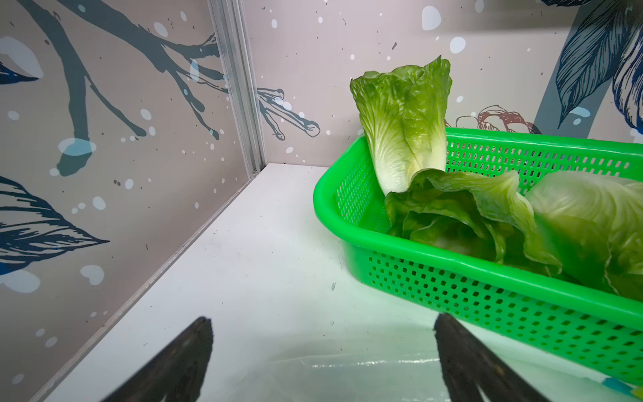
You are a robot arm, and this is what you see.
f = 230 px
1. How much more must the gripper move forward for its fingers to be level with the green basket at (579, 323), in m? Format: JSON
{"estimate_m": 0.035}
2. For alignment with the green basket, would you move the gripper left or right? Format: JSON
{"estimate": "right"}
